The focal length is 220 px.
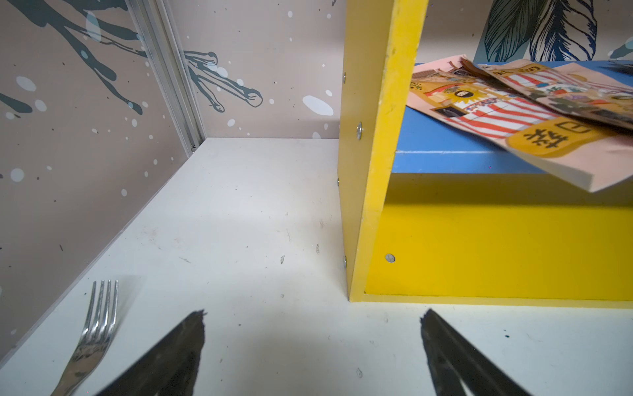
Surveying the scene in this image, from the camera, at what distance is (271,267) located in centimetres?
22.7

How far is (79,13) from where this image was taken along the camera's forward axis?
277mm

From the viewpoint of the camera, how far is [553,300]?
189mm

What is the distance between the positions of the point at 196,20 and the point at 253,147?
0.735 feet

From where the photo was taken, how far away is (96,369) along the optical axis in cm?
16.7

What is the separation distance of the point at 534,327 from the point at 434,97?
0.624ft

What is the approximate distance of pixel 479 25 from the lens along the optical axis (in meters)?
0.371

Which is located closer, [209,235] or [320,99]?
[209,235]

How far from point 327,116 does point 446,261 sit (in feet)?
1.116

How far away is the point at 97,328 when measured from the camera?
187 millimetres

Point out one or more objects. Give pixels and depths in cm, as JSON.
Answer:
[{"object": "striped-shopfront packet", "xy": [497, 113], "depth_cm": 13.2}]

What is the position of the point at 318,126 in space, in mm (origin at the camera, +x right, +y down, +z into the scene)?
(13, -134, 474)

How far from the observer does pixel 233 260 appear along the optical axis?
23.5cm

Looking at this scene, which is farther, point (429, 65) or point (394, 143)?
point (429, 65)

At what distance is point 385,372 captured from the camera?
160mm

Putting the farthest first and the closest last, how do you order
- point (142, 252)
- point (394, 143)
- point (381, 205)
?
point (142, 252)
point (381, 205)
point (394, 143)

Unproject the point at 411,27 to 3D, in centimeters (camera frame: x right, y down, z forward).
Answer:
(3.6, -5.7, 8.1)
